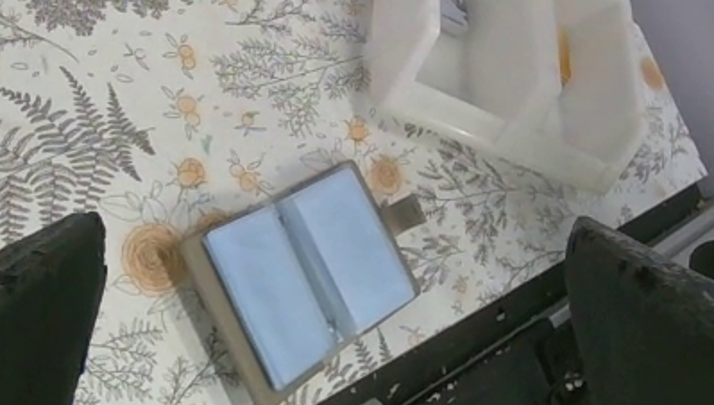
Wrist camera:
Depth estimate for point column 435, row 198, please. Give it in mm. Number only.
578
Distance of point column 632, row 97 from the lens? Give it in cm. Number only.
63.6
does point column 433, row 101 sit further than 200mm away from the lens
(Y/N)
Y
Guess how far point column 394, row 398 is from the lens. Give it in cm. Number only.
51.0
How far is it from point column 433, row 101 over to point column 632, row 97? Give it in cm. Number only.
19.8
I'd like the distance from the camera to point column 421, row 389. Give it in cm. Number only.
52.6
